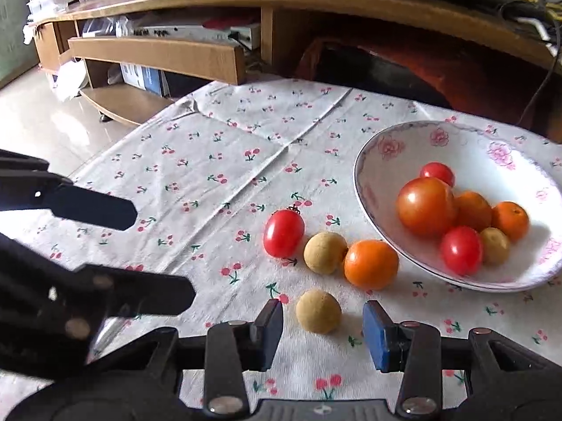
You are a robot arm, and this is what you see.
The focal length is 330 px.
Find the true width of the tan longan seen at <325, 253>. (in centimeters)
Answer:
2.4 centimeters
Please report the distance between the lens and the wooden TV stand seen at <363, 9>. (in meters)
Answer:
0.281 meters
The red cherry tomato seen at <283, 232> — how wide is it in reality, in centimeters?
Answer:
2.6 centimeters
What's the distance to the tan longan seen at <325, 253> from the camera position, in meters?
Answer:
0.197 meters
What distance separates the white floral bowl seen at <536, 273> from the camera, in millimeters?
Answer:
180 millimeters
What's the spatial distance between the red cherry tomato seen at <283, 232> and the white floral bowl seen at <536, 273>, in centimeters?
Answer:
16.8 centimeters
